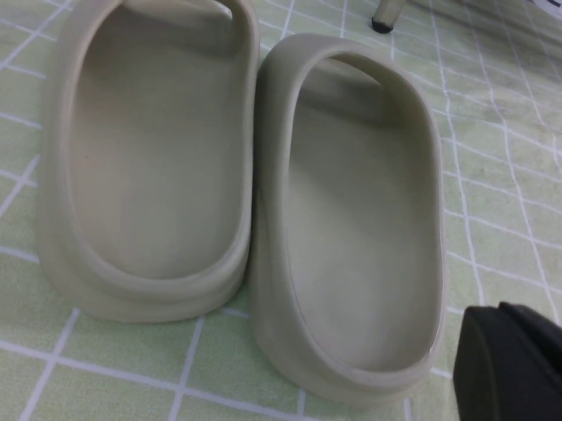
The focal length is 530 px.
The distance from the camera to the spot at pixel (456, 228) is 32 centimeters.
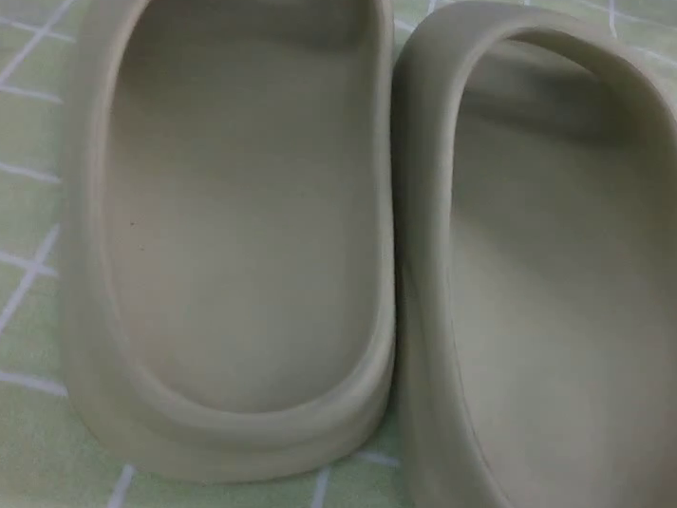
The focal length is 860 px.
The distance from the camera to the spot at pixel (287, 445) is 21 centimeters.
